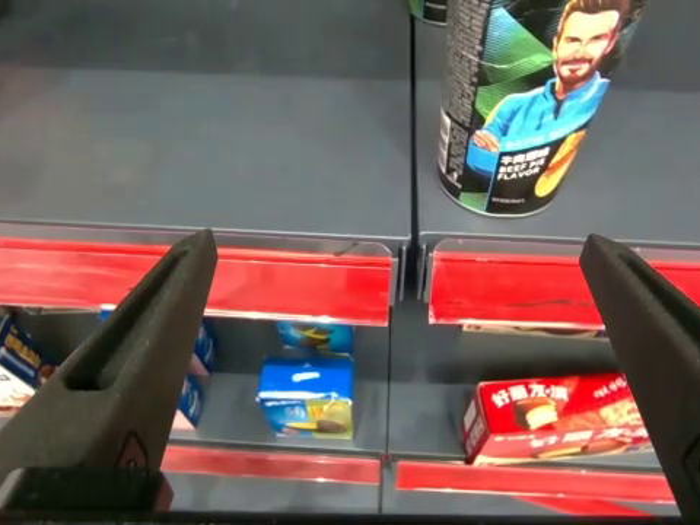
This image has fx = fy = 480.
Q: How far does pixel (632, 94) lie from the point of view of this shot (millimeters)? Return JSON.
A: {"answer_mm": 294}
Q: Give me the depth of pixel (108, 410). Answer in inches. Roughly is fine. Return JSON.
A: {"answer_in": 3}
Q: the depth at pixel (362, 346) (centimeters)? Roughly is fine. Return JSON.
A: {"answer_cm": 62}
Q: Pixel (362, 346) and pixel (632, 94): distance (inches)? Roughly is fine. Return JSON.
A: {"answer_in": 17}
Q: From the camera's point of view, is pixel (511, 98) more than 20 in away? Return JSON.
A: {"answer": false}
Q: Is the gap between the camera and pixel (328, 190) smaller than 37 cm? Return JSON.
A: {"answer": true}
